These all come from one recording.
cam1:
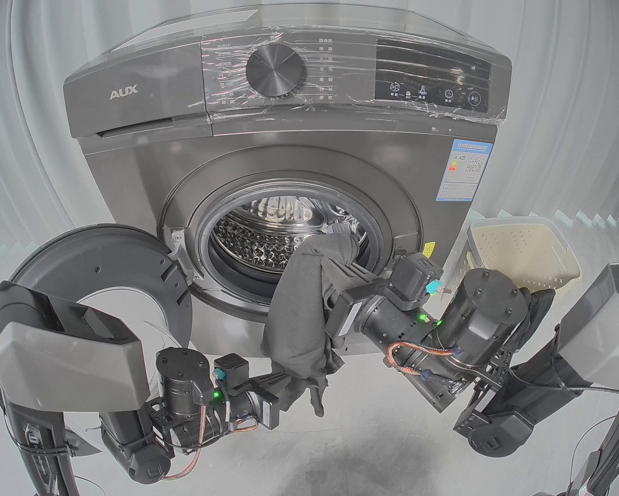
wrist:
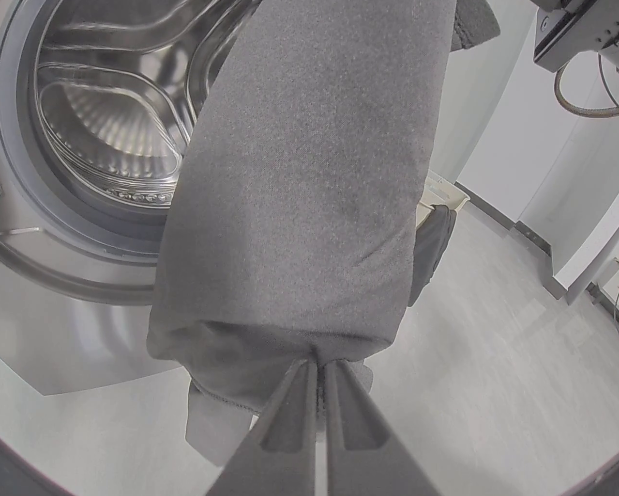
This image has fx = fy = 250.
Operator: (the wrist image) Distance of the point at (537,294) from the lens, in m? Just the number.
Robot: 1.19
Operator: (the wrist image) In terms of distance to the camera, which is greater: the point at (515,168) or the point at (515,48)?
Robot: point at (515,168)
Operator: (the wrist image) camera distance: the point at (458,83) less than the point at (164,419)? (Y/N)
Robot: N
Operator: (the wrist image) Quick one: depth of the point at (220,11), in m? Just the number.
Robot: 0.31
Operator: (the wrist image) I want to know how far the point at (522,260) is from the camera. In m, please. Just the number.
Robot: 1.52
